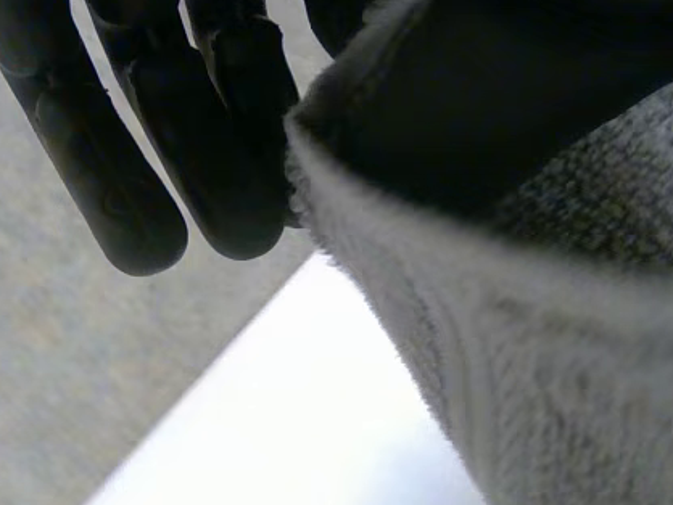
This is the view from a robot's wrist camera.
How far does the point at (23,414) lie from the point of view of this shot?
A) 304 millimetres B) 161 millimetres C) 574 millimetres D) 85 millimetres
C)

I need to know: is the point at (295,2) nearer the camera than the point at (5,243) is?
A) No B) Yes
A)

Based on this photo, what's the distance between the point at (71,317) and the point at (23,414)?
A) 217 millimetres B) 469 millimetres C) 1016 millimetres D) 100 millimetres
D)

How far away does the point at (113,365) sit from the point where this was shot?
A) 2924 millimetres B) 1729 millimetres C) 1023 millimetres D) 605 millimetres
D)

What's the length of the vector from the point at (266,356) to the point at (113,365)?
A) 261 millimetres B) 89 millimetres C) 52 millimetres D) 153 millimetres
D)

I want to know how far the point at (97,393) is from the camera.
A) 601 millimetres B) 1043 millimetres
A)

